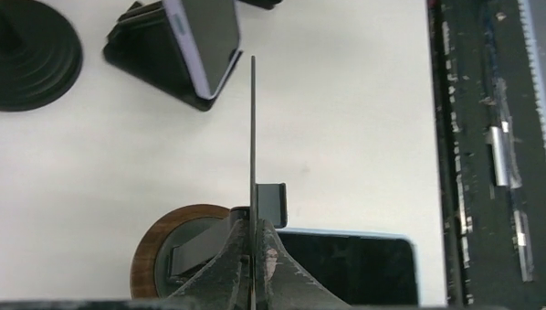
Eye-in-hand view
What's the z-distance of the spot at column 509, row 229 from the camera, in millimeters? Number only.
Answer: 402
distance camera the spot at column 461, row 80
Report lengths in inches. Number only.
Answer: 18.2
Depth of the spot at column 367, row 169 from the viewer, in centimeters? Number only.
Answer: 39.3
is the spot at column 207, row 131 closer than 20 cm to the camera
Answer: no
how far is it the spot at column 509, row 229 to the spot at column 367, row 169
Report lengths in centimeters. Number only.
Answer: 16.0
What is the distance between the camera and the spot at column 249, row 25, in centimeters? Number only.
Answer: 42.5
